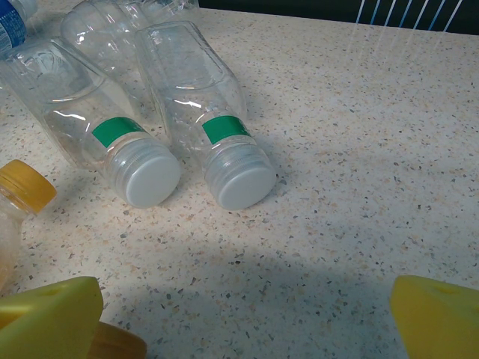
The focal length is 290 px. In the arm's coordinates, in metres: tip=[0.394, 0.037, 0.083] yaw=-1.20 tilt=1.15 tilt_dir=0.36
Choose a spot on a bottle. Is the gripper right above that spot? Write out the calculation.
Bottle: at (198, 97)
Spot straight below the gripper: (241, 341)
Error right in the image ≈ -0.029 m
Error up in the image ≈ 0.133 m
Image right, in the arm's axes = (cos(yaw), sin(yaw)) = (cos(-1.20), sin(-1.20)) = (0.362, -0.932)
Image up, in the arm's axes = (-sin(yaw), cos(yaw)) = (0.932, 0.362)
Move = error right · image right + error up · image up = -0.029 · (0.362, -0.932) + 0.133 · (0.932, 0.362) = (0.113, 0.075) m
New position = tip + move = (0.394, 0.037) + (0.113, 0.075) = (0.507, 0.112) m
Distance to move = √(0.113² + 0.075²) = 0.136 m
Lined up (within 0.02 m)? 0.136 ≥ 0.02, so no
